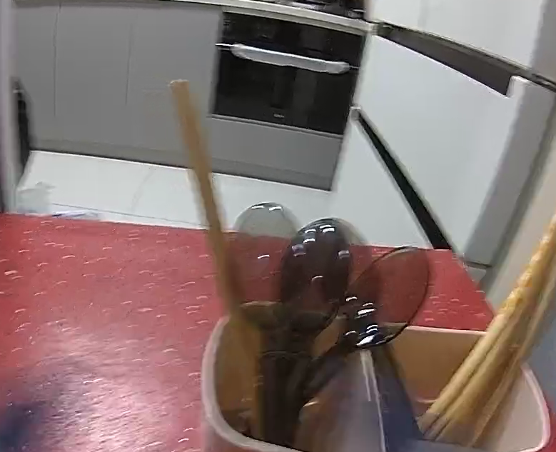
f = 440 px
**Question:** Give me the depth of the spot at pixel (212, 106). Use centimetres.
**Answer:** 181.0 cm

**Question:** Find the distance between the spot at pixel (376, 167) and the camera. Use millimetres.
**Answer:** 1055 mm

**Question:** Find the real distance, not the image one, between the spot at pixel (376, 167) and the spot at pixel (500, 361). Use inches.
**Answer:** 35.2 in

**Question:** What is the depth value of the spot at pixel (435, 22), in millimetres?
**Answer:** 758 mm

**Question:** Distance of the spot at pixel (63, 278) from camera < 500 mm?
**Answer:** yep

